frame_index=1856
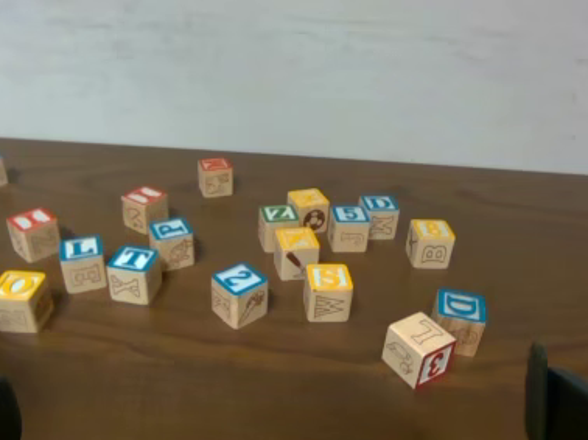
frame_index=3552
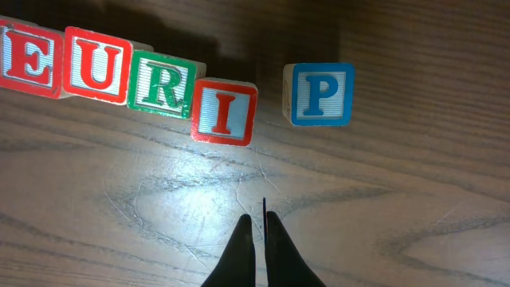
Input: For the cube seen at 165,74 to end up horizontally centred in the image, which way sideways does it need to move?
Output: Right.
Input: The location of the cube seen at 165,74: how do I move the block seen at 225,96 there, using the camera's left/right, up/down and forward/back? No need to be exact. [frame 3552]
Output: Left: 0.03 m, then up: 0.01 m, then back: 0.00 m.
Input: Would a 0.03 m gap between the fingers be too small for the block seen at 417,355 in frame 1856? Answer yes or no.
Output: Yes.
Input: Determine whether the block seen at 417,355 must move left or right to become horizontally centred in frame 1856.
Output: Left.
